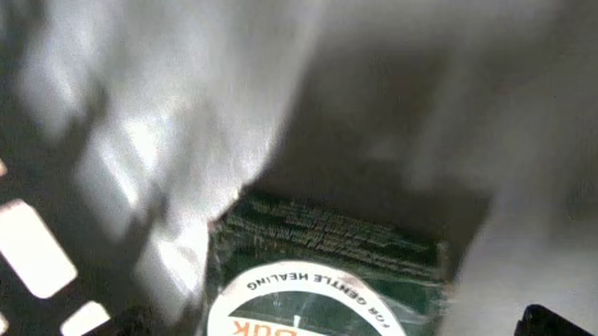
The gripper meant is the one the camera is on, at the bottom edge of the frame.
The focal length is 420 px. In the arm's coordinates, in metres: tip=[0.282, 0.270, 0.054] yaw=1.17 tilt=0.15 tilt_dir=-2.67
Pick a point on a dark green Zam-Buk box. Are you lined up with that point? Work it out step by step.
Dark green Zam-Buk box: at (325, 293)
Going straight down, the gripper lands at: (334, 298)
Gap right in the image ≈ -0.003 m
Gap up in the image ≈ 0.001 m
Image right, in the arm's axes = (cos(yaw), sin(yaw)) = (cos(1.17), sin(1.17)) = (0.390, 0.921)
Image up, in the arm's axes = (-sin(yaw), cos(yaw)) = (-0.921, 0.390)
Move = gap right * image right + gap up * image up = -0.003 * (0.390, 0.921) + 0.001 * (-0.921, 0.390) = (-0.002, -0.002) m
Goal = tip + move = (0.282, 0.270) + (-0.002, -0.002) = (0.280, 0.268) m
Length of the move = sqrt((-0.002)^2 + (-0.002)^2) = 0.003 m
Lined up (within 0.02 m)? 0.003 < 0.02, so yes
